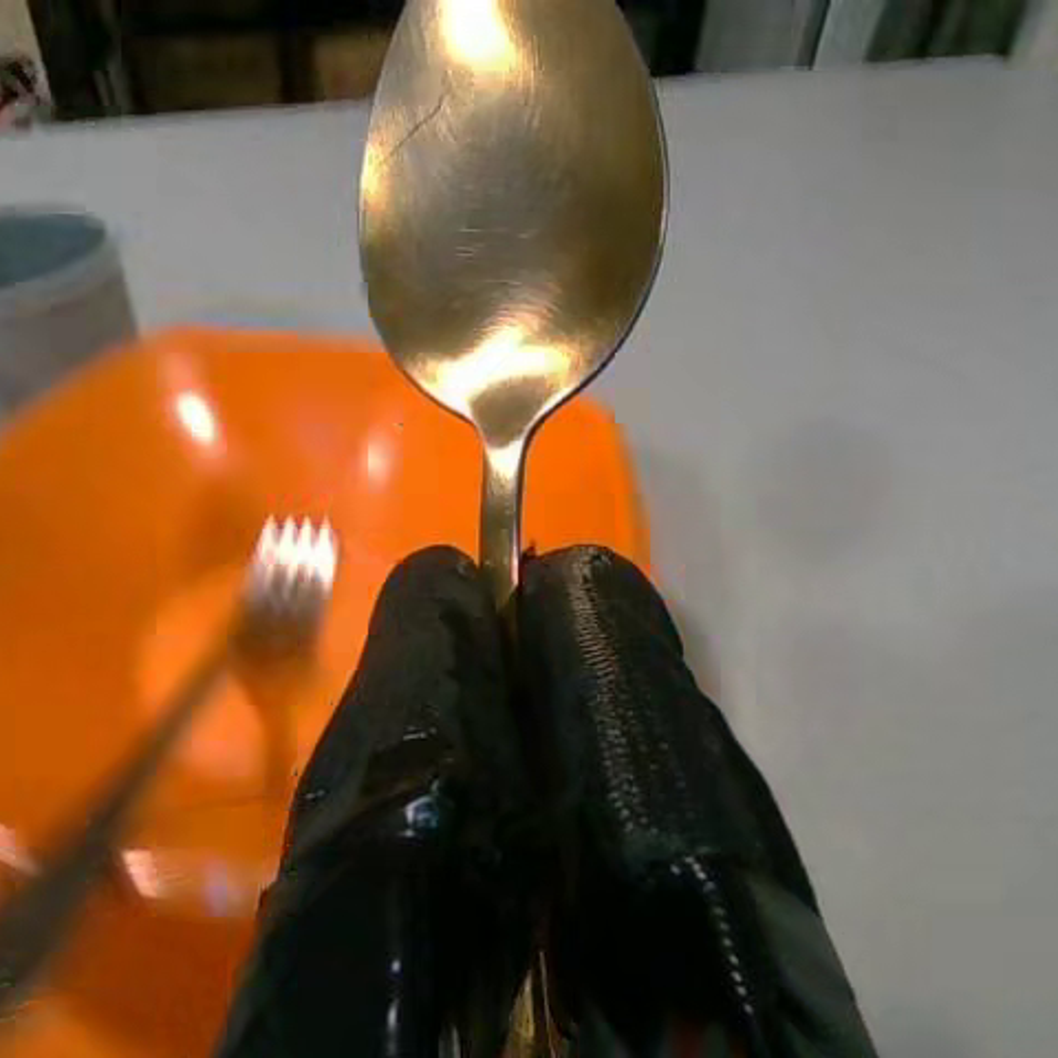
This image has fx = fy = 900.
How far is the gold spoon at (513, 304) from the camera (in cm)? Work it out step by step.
Physical size ≈ 3.8 cm
Edge pixels: (369, 304), (644, 304)
Size in the image = 644 − 369 = 275 px
Depth = focal length × physical size / size in the image = 900 × 3.8 / 275 = 12.4 cm
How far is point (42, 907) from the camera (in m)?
0.157
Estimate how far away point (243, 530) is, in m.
0.280
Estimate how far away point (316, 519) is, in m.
0.280
